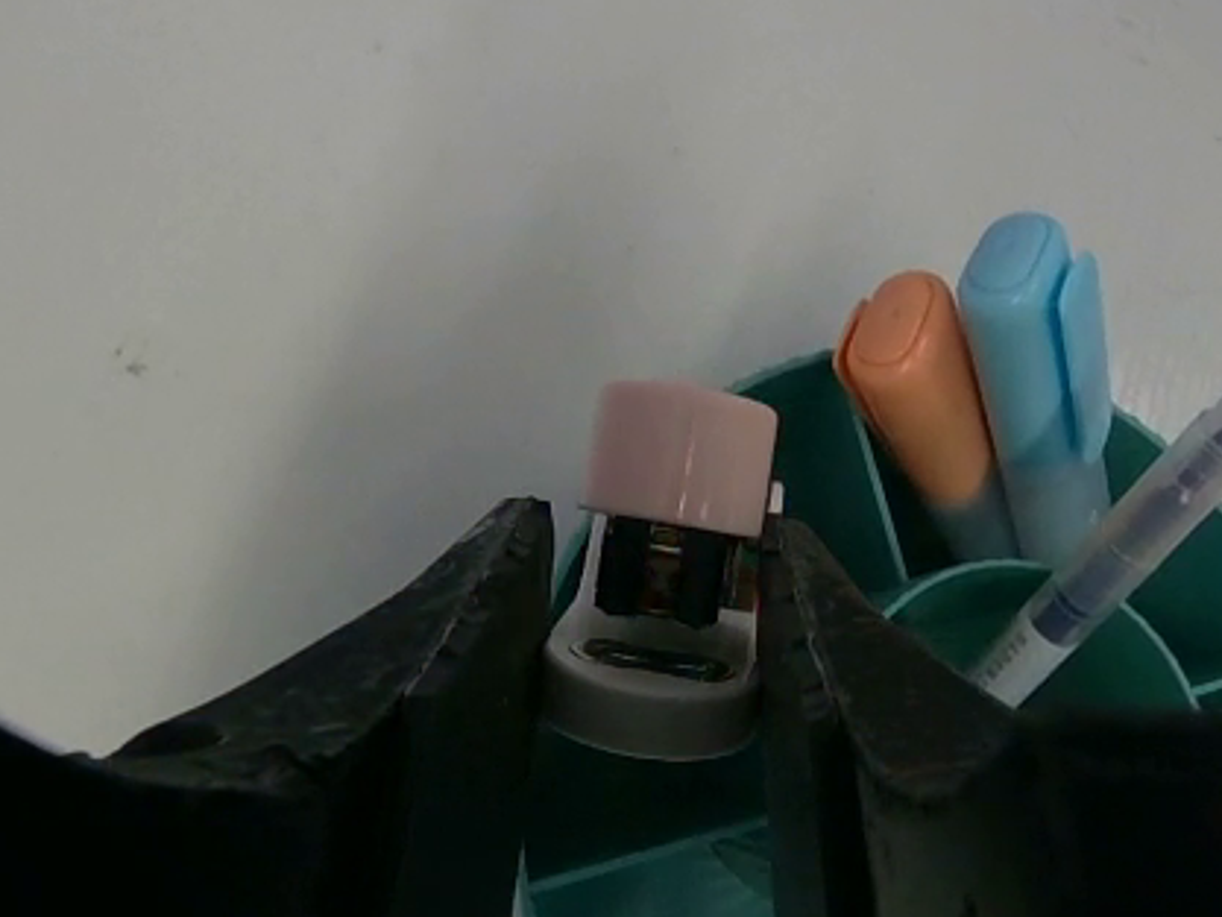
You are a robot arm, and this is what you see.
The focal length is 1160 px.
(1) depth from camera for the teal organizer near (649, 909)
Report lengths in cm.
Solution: 17.3
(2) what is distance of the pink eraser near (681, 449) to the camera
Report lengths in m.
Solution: 0.134
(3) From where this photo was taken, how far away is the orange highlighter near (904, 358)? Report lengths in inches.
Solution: 7.1
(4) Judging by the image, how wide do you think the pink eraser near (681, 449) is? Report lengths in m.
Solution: 0.021
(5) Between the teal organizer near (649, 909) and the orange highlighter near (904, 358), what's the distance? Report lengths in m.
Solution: 0.093
